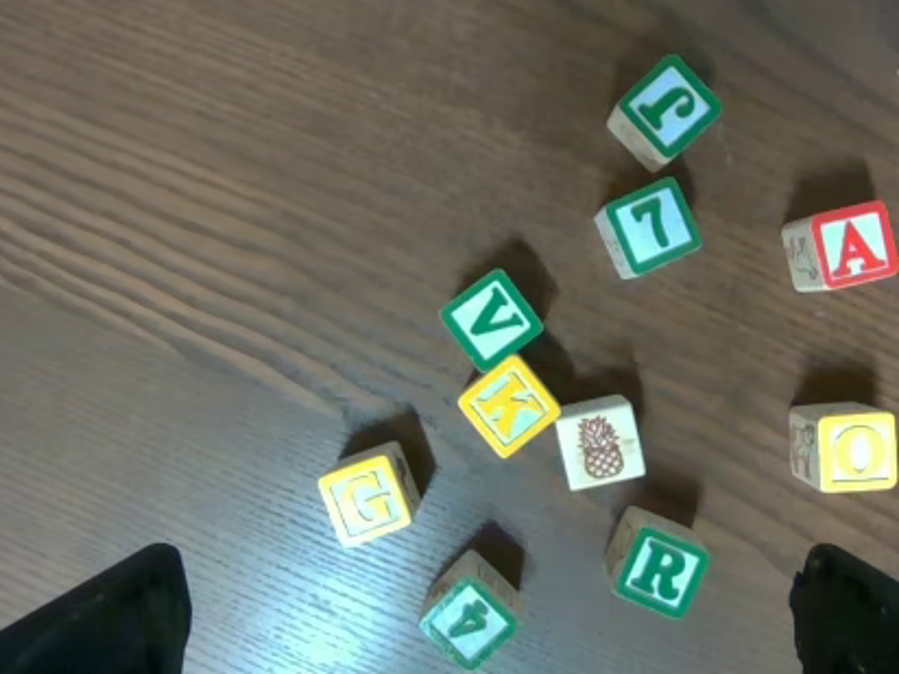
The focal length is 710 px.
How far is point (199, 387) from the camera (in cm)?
31.1
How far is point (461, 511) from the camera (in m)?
0.31
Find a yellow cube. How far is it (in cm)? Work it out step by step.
Position in the image: (511, 408)
Endpoints: (484, 375), (533, 436)
Span in pixels = √((533 − 484)² + (436 − 375)²) = 78 px
Real span ≈ 3.1 cm
Distance = focal length × real span / span in pixels = 710 × 3.1 / 78 = 28.2 cm
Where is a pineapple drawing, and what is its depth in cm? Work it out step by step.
Position in the image: (603, 463)
Endpoints: (597, 417), (605, 477)
Span in pixels = √((605 − 597)² + (477 − 417)²) = 61 px
Real span ≈ 2.4 cm
Distance = focal length × real span / span in pixels = 710 × 2.4 / 61 = 27.9 cm
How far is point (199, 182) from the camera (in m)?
0.31
